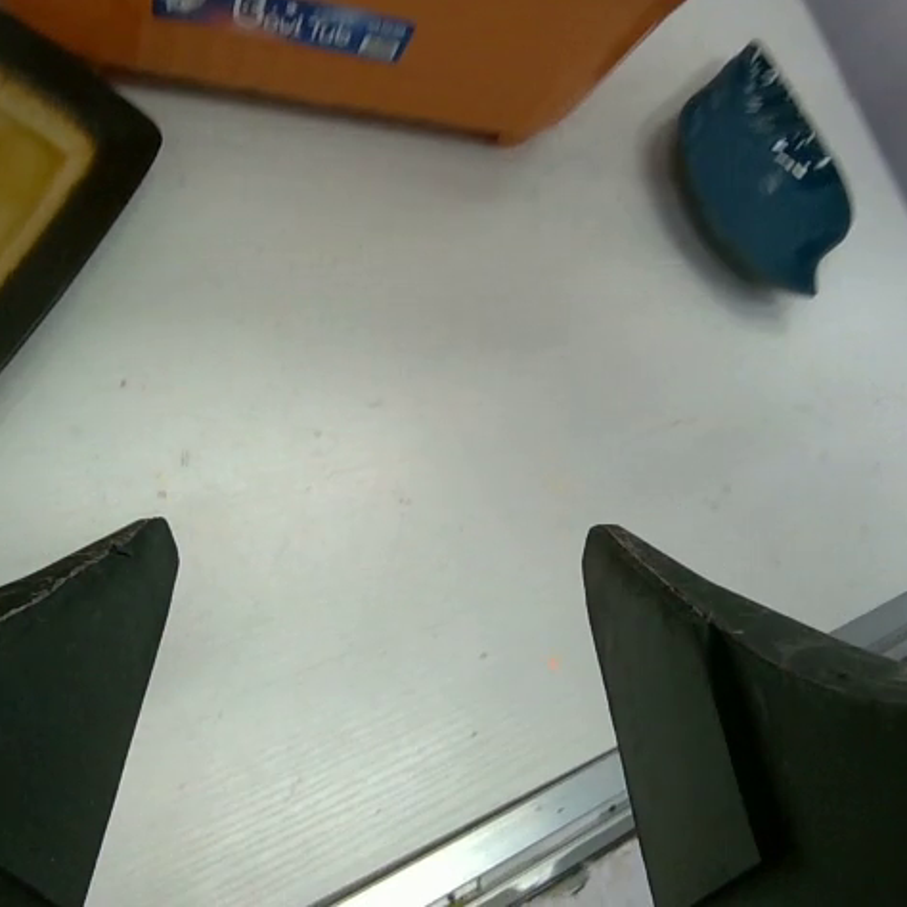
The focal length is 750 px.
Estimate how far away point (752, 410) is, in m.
0.50
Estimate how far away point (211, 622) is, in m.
0.33
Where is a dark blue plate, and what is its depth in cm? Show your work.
Pixel: (758, 171)
Opposite edges: (702, 88), (816, 268)
Size in the image = sqrt((816 - 702)^2 + (268 - 88)^2) = 213 px
Real size ≈ 15.1 cm
Distance from the camera = focal length * real size / size in the image = 750 * 15.1 / 213 = 53.2 cm
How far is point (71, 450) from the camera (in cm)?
33.0
